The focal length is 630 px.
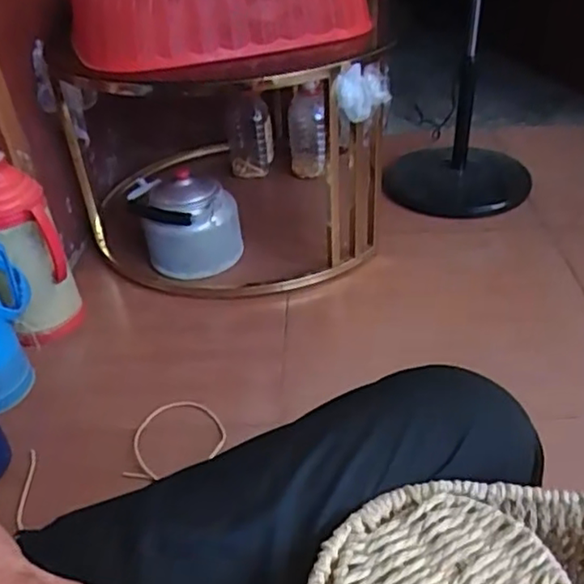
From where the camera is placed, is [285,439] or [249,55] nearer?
[285,439]

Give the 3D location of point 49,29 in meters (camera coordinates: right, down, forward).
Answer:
(-0.471, -0.509, 1.220)

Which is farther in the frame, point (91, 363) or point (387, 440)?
point (91, 363)

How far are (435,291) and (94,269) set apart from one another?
741 mm

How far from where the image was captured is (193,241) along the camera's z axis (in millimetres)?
1327

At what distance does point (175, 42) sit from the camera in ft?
3.674

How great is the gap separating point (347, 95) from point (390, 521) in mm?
933

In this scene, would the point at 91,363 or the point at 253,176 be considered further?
the point at 253,176

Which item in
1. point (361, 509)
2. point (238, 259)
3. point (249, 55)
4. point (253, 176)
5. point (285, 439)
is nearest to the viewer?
point (361, 509)

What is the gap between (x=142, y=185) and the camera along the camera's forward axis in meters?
1.414

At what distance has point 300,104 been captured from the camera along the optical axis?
170.3cm

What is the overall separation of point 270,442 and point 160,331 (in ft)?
3.120

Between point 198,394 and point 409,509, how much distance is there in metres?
0.784

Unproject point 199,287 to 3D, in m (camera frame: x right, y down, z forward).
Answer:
(-0.195, -0.010, 1.330)

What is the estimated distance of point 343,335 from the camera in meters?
1.172

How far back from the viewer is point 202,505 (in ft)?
1.189

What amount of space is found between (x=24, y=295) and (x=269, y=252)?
57.0cm

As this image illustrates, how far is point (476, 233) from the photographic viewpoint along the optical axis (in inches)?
57.04

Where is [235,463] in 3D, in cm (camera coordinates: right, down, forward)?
(-3.5, 10.5, 38.7)

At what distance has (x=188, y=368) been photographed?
3.851 ft

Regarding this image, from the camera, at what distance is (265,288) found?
1.332 m

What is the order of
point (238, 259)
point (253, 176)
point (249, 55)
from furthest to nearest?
point (253, 176) → point (238, 259) → point (249, 55)

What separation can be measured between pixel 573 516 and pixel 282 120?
1740mm
